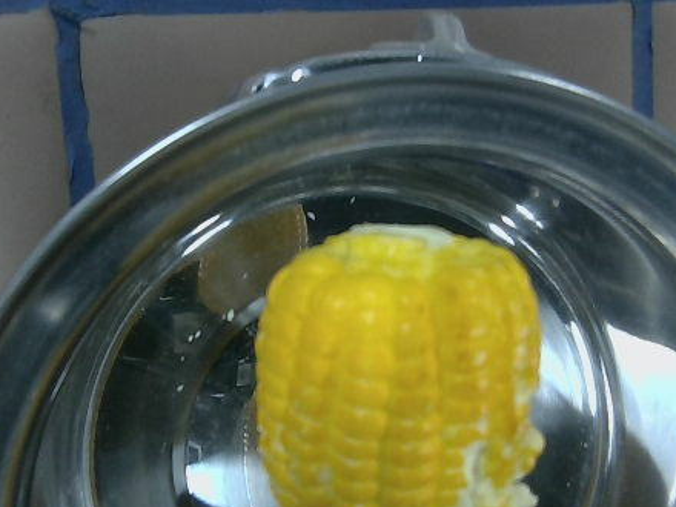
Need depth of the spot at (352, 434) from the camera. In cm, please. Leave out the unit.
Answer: 11.7
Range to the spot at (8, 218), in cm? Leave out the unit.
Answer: 27.9
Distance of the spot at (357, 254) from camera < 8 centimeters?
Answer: no
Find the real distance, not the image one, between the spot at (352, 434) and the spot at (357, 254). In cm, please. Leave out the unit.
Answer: 3.1
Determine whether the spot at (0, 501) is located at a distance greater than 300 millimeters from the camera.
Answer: no
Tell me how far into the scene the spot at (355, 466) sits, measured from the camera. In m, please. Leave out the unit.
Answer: 0.118
